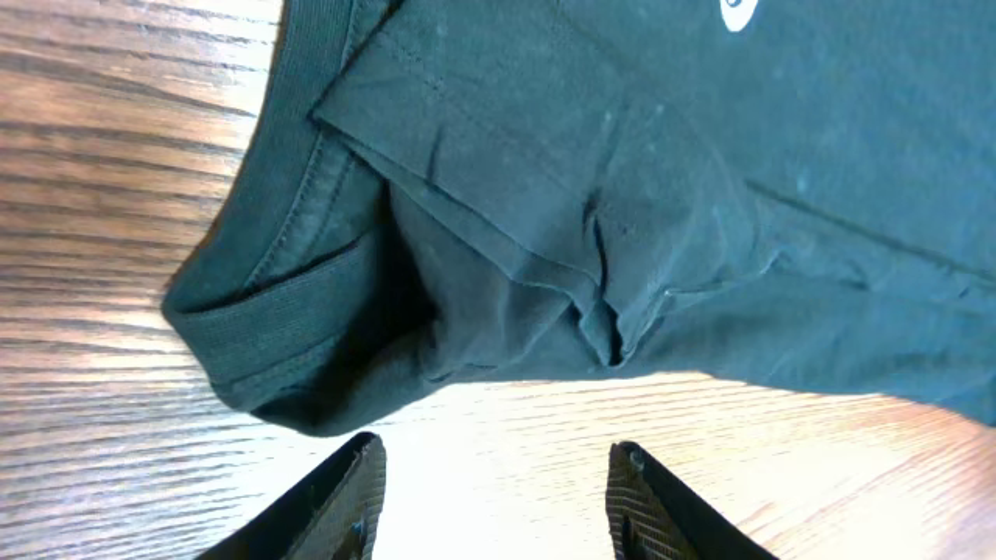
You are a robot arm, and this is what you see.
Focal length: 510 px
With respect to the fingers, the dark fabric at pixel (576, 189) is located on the right.
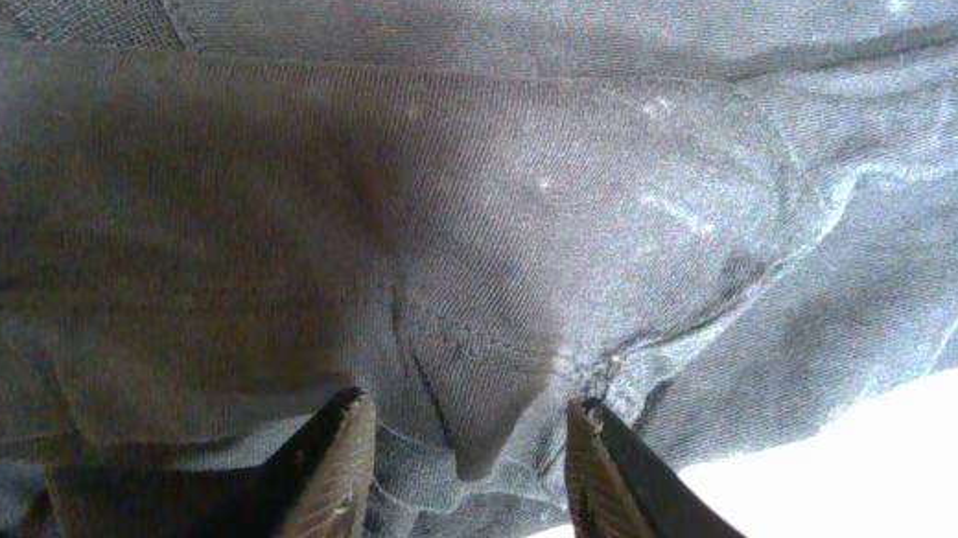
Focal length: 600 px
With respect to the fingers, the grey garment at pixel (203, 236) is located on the left.
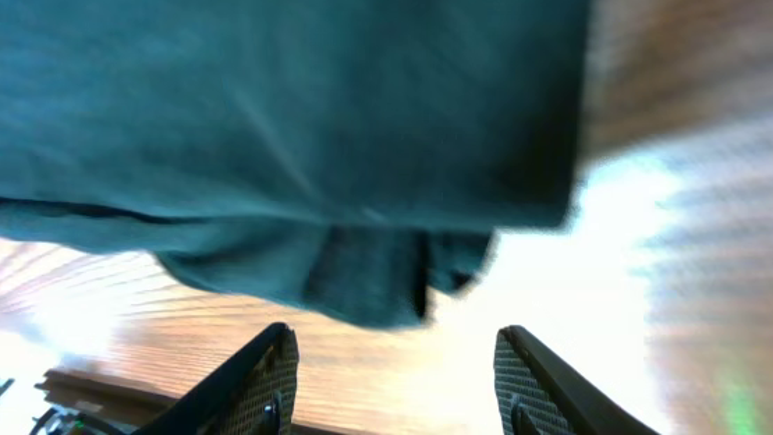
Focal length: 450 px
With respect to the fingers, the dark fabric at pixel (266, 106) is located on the left.
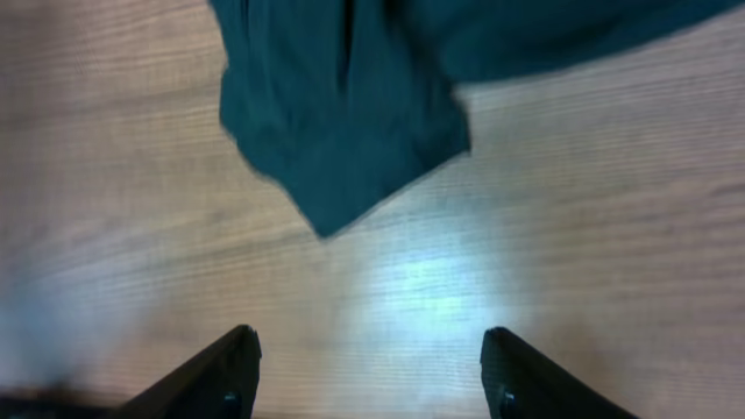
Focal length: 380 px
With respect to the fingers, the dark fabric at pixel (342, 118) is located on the left.
